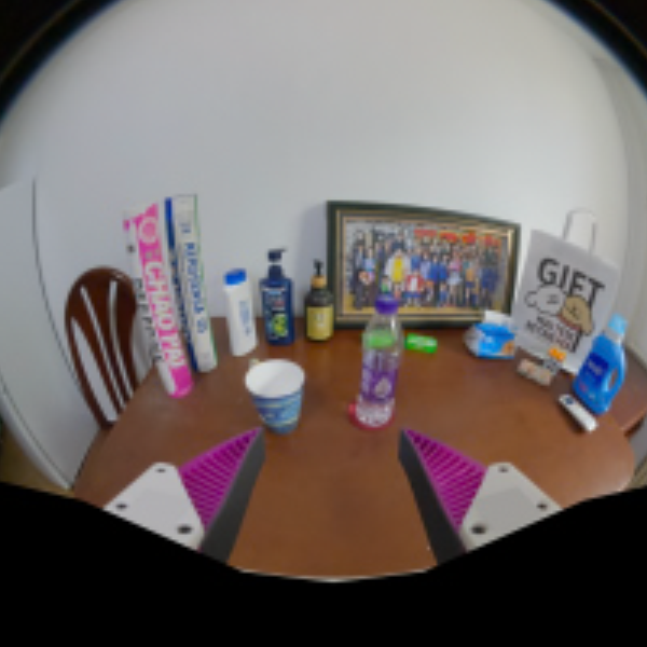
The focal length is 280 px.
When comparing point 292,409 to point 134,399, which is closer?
point 292,409

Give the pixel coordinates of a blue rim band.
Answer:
(276,393)

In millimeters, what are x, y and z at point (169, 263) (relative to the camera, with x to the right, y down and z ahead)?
(-304, -118, 489)

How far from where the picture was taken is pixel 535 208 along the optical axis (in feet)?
2.36

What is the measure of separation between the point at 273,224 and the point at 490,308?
0.71m

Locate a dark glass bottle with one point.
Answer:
[318, 318]

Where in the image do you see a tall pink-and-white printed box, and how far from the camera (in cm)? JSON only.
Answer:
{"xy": [160, 289], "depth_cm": 43.3}

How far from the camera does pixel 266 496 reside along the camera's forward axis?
351 mm

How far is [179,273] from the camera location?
49.3 cm

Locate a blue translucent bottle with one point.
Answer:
[603, 367]

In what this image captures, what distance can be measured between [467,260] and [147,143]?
102.7 centimetres

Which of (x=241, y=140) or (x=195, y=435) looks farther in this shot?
(x=241, y=140)

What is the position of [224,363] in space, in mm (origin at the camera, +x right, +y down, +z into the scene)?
(-235, 95, 638)

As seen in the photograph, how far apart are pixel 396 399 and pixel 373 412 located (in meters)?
0.10

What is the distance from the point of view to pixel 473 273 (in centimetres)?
75.1

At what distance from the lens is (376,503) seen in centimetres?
34.1

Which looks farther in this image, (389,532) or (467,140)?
(467,140)

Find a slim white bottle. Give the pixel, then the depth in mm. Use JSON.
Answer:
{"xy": [241, 308], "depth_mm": 621}

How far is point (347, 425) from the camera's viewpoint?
0.48 metres

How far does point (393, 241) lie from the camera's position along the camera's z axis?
0.72 metres

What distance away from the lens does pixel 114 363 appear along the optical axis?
74.7 cm

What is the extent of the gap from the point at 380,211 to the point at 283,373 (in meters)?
0.48
